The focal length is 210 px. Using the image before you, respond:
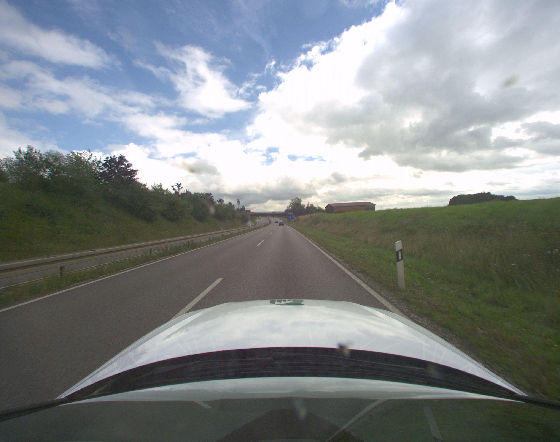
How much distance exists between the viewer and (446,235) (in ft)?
29.1

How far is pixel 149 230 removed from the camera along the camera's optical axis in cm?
3250

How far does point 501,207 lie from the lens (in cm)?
869

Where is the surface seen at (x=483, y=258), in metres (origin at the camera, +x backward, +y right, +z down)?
(-6.39, 6.09, 1.15)

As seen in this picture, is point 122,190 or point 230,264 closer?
point 230,264

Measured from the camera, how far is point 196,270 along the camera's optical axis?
6876mm

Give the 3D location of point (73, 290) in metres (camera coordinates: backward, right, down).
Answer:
(-5.05, -5.08, 1.68)

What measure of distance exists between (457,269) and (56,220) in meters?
31.2

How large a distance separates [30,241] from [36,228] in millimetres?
2024

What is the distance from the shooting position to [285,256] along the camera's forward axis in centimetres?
894

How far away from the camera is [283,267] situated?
6.91m

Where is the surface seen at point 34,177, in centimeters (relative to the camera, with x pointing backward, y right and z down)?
(-2342, -2793, -465)

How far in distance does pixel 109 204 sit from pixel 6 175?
9.93m

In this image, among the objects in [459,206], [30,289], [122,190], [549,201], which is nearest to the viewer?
[30,289]

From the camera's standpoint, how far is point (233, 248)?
12.4 metres

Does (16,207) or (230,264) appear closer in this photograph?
(230,264)

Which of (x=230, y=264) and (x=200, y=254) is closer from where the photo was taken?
(x=230, y=264)

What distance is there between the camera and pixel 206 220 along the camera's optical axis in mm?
62696

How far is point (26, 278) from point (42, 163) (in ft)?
96.0

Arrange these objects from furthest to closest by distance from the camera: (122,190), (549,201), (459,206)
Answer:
(122,190) > (459,206) > (549,201)

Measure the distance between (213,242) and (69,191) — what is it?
26.0m

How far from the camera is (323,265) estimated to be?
279 inches

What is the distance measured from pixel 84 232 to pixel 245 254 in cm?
2308
